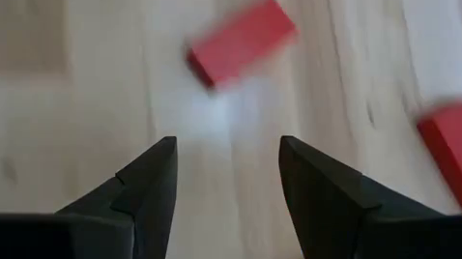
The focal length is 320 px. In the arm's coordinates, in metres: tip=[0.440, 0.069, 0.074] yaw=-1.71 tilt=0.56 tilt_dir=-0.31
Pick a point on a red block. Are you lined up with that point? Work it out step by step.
Red block: pixel (241, 41)
Going straight down, the gripper lands at: (201, 154)
Gap right in the image ≈ 0.020 m
Gap up in the image ≈ 0.062 m
Image right, in the arm's axes = (cos(yaw), sin(yaw)) = (cos(-1.71), sin(-1.71)) = (-0.139, -0.990)
Image up, in the arm's axes = (-sin(yaw), cos(yaw)) = (0.990, -0.139)
Move = gap right × image right + gap up × image up = 0.020 × (-0.139, -0.990) + 0.062 × (0.990, -0.139) = (0.059, -0.028) m
Goal = tip + move = (0.440, 0.069) + (0.059, -0.028) = (0.499, 0.041) m
Length of the move = √(0.059² + (-0.028)²) = 0.065 m
Lined up (within 0.02 m)? 0.065 ≥ 0.02, so no
